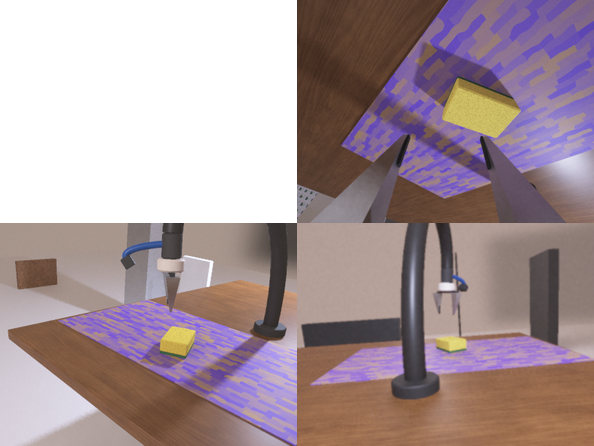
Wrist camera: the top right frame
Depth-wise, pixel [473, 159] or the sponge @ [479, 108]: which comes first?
the sponge @ [479, 108]

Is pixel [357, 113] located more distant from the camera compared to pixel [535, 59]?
yep

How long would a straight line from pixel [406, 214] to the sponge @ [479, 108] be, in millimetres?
683 millimeters

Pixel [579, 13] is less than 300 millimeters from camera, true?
yep

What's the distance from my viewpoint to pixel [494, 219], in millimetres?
541 millimeters

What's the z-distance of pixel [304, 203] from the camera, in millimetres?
1316 millimeters

